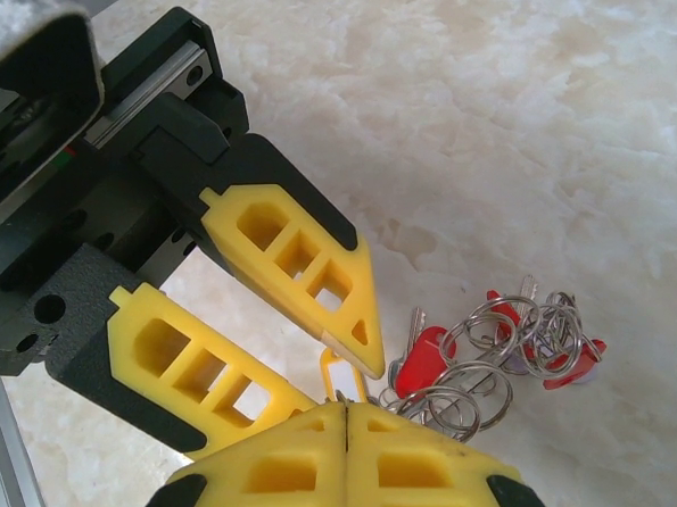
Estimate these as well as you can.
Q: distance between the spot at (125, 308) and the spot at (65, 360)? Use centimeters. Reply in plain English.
roughly 1.6 centimeters

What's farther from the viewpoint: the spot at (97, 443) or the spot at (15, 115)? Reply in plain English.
The spot at (97, 443) is the more distant one.

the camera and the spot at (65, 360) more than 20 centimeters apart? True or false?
False.

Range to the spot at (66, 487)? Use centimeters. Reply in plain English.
Close to 27.3 centimeters.

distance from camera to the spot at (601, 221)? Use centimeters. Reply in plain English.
About 27.3 centimeters.

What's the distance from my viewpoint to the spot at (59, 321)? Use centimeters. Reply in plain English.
Its depth is about 9.6 centimeters.

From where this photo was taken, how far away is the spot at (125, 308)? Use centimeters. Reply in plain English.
It's roughly 9.8 centimeters from the lens.

